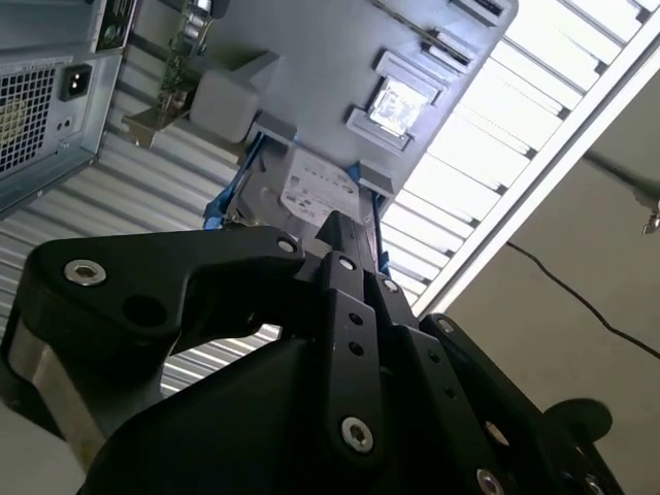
Looking through the camera, pixel [576, 360] is about 1.60 meters away.
The distance of pixel [125, 160] from pixel [122, 245] is about 0.33 meters.
In this image, the depth of pixel [641, 390] is roughly 1.68 meters.
Looking at pixel [125, 160] and pixel [644, 441], what sits nearer the lens is pixel [125, 160].
Pixel [220, 439] is at a depth of 0.06 meters.
The distance from the camera to pixel [122, 245] is 0.08 meters.
The picture puts pixel [639, 426] at a depth of 1.80 meters.
